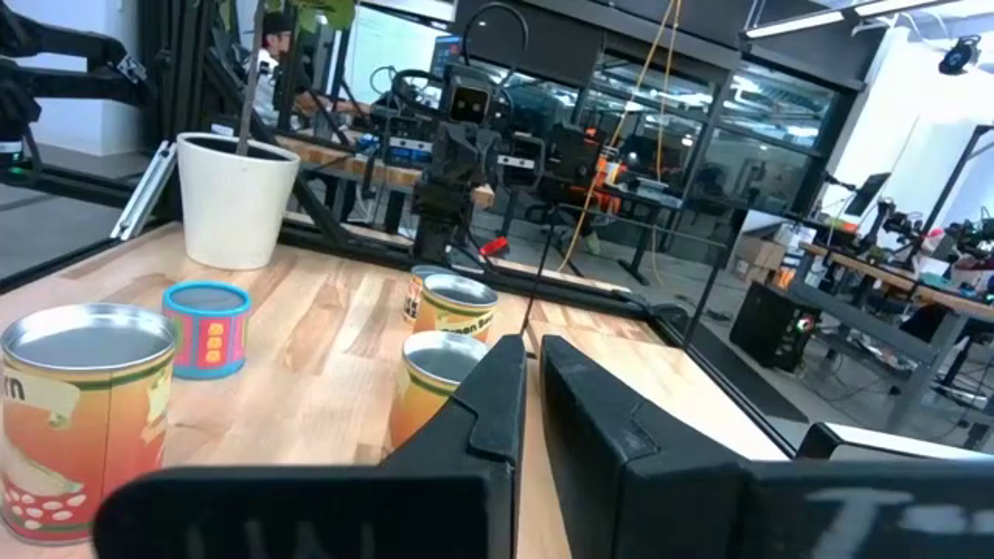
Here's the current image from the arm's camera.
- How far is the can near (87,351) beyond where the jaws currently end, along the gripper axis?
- Approximately 4.4 inches.
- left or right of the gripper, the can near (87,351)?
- Left!
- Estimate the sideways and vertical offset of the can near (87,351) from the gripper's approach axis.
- Left 7.9 inches and down 2.3 inches.
